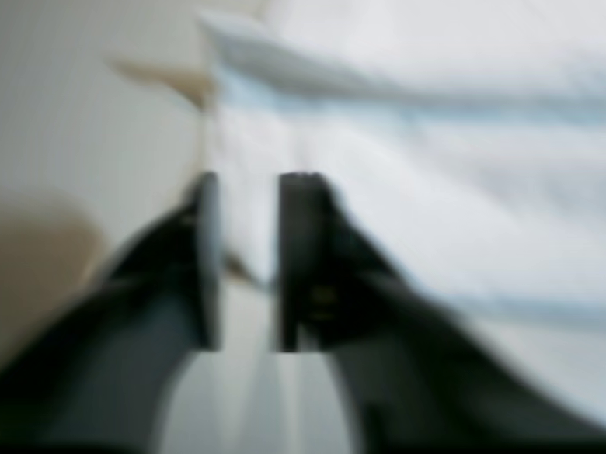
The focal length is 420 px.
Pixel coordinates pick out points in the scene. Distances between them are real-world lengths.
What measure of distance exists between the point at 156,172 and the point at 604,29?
27.4cm

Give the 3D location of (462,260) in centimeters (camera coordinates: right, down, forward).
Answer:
(7.5, 1.6, 21.0)

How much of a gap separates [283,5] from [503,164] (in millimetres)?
162

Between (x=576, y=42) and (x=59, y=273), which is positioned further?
(x=576, y=42)

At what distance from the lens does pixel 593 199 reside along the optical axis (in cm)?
22.0

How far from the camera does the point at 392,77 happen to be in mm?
250

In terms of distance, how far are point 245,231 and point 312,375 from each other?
6.9 cm

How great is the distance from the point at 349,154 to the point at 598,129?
0.131 m

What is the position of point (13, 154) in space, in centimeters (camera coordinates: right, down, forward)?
(-15.6, -3.9, 21.2)

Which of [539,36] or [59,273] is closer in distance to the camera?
[59,273]

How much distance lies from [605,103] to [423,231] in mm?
129

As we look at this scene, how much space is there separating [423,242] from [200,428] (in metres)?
0.132

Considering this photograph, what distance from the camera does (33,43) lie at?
0.776 feet

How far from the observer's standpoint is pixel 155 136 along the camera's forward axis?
220 millimetres

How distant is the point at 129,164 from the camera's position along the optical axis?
213 millimetres

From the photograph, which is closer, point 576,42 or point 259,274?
point 259,274

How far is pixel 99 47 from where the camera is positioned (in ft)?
0.781

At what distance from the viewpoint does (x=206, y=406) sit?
17.4 cm

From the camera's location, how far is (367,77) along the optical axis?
24.8 cm

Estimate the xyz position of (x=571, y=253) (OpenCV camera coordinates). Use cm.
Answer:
(12.4, 1.2, 21.0)

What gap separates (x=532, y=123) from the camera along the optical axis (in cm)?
23.9
